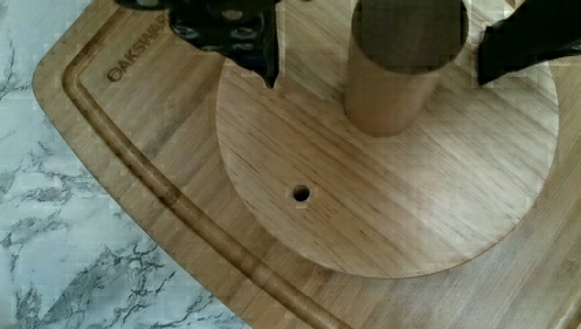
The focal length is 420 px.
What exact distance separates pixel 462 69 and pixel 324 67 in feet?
0.191

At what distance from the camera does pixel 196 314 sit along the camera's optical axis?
209 millimetres

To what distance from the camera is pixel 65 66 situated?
0.225 metres

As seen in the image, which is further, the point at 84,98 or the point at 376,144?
the point at 84,98

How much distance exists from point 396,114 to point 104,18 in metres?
0.172

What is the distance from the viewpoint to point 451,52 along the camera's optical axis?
11.1cm

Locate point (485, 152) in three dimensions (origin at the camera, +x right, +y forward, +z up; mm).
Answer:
(76, 171, 3)

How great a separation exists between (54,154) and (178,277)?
101mm

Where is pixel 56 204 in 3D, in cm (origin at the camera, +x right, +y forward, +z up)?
(-13.0, 23.0, -2.4)

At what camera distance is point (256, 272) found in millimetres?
193

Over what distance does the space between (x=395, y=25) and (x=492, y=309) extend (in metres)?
0.134

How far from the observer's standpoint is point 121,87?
218mm

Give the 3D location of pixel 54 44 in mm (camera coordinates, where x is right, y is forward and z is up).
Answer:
(-131, 229, 63)

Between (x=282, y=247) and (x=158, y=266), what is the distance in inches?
2.72

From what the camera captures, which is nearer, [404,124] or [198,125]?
[404,124]

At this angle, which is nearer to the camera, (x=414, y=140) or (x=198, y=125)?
(x=414, y=140)

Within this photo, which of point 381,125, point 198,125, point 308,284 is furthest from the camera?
point 198,125

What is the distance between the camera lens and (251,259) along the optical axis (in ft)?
0.637

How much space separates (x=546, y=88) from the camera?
17.4 centimetres

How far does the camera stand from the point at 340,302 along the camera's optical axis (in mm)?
187

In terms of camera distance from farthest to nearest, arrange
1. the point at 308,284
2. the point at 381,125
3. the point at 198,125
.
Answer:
the point at 198,125, the point at 308,284, the point at 381,125

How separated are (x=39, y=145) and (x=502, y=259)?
24.6cm

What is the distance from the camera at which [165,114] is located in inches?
8.38
